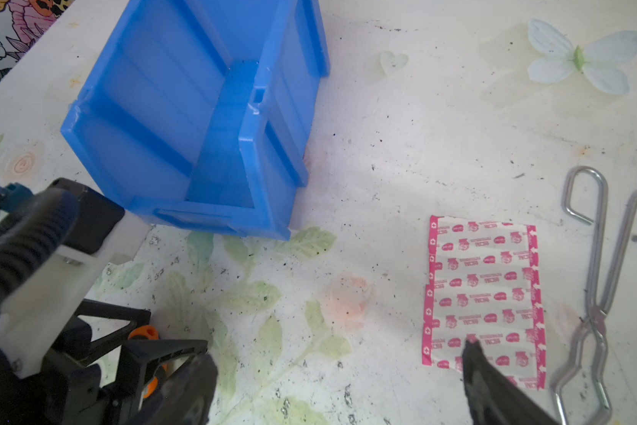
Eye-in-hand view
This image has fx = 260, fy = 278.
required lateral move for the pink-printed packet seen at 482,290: right
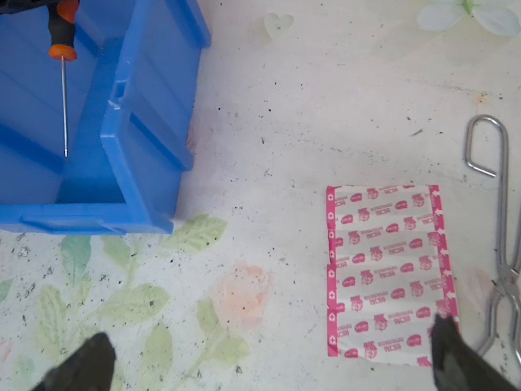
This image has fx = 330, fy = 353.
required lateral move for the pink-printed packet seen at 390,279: right
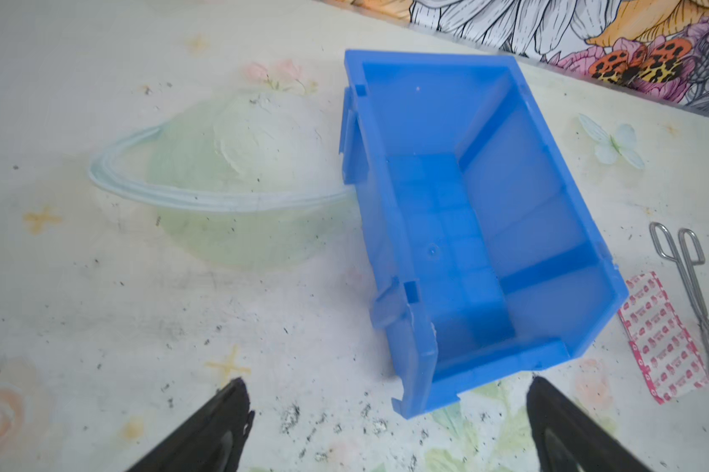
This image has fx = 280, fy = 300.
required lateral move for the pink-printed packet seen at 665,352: right
